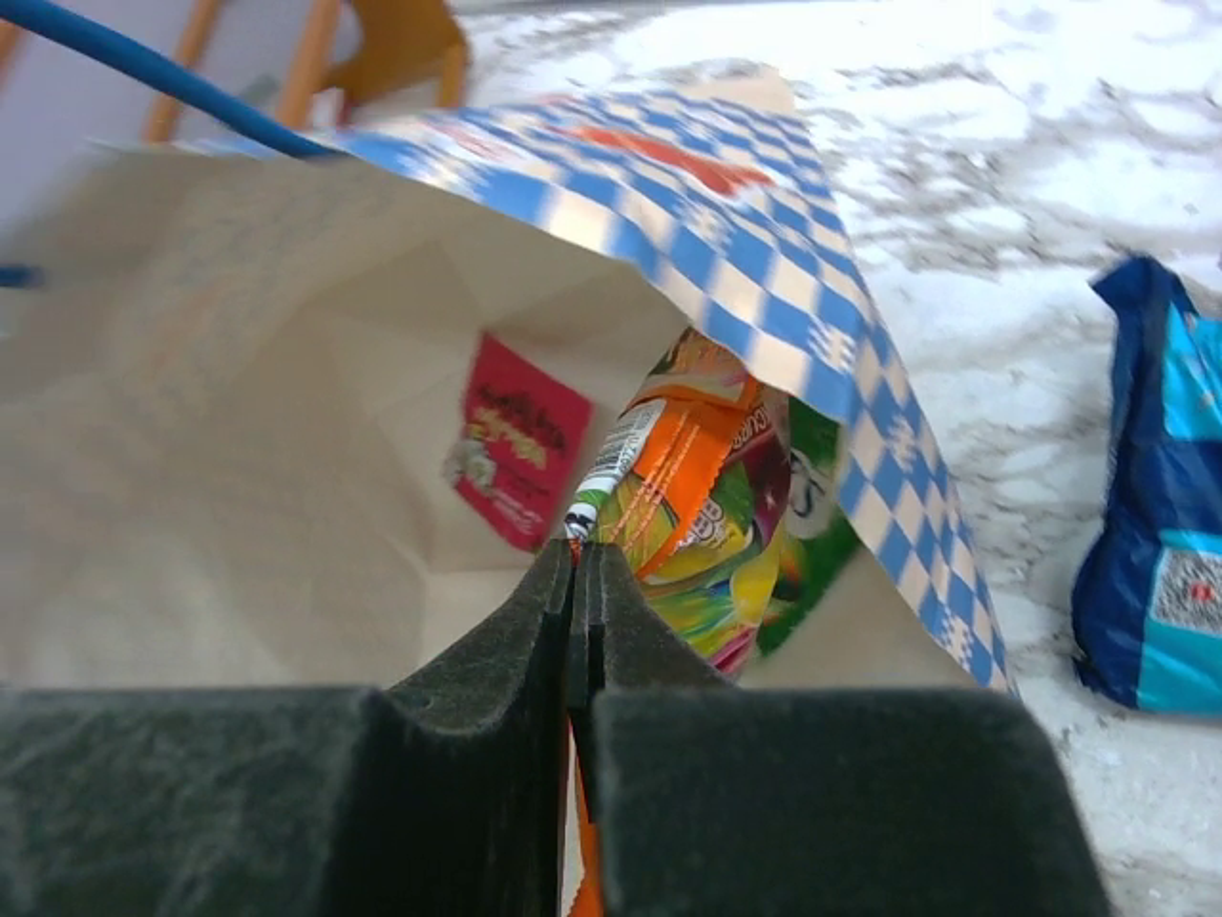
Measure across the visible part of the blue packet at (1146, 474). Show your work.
True size ≈ 18.3 cm
Opposite edges: (1146, 256), (1146, 709)
Apparent size = 709 - 256 = 453 px
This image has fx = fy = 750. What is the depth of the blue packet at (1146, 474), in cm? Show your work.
Distance from the camera = focal length * true size / apparent size = 750 * 18.3 / 453 = 30.3 cm
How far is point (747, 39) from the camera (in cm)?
57.0
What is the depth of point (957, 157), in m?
0.456
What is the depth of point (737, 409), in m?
0.187
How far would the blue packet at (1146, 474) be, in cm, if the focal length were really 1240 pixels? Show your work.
Distance from the camera = focal length * true size / apparent size = 1240 * 18.3 / 453 = 50.1 cm
